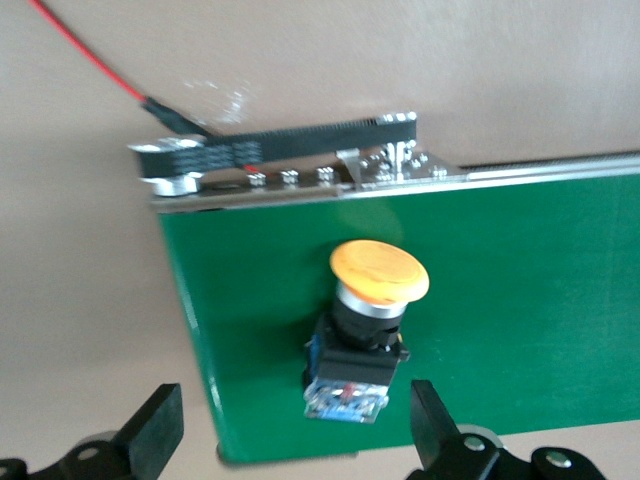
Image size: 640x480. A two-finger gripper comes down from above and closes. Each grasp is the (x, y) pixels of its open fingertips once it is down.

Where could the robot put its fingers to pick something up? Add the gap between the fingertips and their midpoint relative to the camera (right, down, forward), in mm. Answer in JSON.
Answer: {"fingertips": [[287, 333], [418, 356]], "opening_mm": 64, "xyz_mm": [15, 48, 182]}

